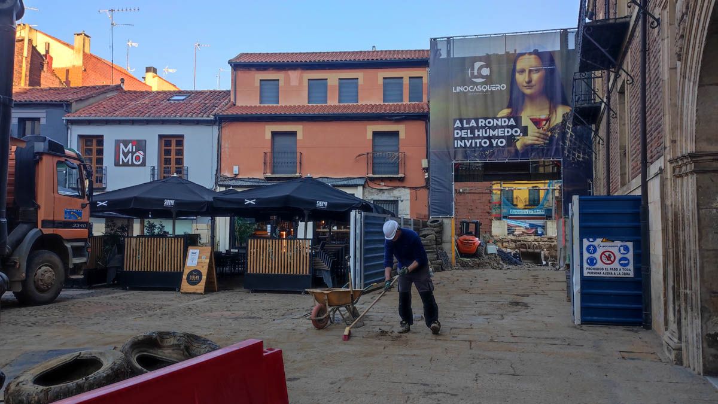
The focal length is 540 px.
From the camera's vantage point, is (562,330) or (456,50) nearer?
(562,330)

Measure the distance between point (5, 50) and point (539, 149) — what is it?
1928 centimetres

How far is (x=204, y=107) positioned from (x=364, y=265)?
1485 cm

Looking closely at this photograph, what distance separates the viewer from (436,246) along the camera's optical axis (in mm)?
20672

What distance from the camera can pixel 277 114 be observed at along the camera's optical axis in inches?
928

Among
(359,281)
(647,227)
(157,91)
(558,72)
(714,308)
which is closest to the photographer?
(714,308)

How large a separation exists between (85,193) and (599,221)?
34.1 feet

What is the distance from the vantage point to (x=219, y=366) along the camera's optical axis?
3486mm

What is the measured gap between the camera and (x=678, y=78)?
19.4 ft

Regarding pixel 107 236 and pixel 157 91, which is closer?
pixel 107 236

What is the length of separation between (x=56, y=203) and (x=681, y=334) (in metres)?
10.9

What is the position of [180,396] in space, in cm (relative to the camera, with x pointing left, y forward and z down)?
(103, 313, 113)

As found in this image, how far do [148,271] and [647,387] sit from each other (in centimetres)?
1148

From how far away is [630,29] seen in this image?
375 inches

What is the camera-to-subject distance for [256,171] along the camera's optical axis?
933 inches

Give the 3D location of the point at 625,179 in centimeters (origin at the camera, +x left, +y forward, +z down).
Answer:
(-541, 1097, -46)

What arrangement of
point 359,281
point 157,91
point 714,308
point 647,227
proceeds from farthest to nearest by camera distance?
point 157,91, point 359,281, point 647,227, point 714,308

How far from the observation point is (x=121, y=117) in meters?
23.3

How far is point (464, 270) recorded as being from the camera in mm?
20156

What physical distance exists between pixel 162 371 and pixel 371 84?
73.8 ft

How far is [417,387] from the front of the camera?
5.11 m

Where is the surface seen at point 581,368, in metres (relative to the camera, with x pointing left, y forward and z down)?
(-2.39, 5.80, 1.78)
